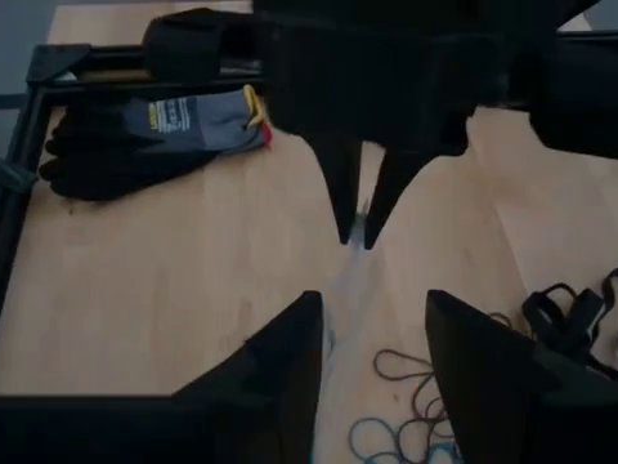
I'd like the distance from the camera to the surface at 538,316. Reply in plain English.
Approximately 349 mm.
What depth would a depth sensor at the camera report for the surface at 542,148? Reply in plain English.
The surface at 542,148 sits about 467 mm away.
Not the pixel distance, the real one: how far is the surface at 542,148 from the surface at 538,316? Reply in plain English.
Estimated: 220 mm.
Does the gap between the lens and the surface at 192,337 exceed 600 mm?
no
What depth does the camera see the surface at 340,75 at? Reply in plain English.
Depth: 97 mm.
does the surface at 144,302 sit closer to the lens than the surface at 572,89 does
no
